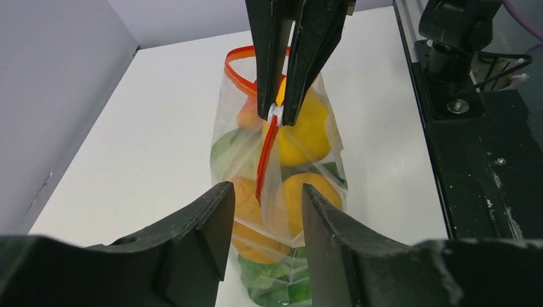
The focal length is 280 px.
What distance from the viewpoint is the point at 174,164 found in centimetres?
51.9

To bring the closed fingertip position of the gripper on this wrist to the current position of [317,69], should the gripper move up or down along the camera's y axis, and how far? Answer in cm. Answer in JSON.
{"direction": "up", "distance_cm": 7.1}

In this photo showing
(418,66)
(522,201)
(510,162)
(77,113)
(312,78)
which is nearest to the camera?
(312,78)

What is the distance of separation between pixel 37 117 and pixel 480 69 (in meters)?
0.854

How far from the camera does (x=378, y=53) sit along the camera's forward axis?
1.824ft

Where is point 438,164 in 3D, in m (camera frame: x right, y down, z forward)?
(0.234, 0.011, 0.394)

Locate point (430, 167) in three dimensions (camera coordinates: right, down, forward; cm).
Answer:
(22.3, 1.6, 39.6)

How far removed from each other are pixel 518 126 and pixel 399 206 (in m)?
0.212

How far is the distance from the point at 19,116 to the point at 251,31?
620 mm

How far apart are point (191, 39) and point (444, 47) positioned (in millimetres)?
665

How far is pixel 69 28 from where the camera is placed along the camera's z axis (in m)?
0.638

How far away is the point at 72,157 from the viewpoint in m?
0.606

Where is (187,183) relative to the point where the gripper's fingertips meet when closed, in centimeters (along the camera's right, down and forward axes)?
(-14.8, 3.1, 33.6)

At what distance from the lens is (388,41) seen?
571mm

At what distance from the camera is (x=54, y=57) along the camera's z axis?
1.985ft

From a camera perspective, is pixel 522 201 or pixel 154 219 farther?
pixel 154 219

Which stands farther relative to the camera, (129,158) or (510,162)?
(129,158)

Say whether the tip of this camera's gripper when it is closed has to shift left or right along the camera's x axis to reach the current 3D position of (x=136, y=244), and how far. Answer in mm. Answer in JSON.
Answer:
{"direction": "left", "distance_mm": 29}

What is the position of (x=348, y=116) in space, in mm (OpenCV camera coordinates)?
(128, -71, 483)

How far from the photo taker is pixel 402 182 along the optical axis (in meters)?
0.394

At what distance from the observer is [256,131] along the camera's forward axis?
0.699 ft

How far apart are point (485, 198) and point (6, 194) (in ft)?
2.603

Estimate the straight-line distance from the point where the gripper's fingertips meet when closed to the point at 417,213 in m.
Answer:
0.295

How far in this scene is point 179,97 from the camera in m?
0.631

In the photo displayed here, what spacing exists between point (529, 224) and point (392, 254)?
1.340 feet

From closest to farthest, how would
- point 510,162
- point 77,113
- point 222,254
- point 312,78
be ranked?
point 222,254 < point 312,78 < point 510,162 < point 77,113
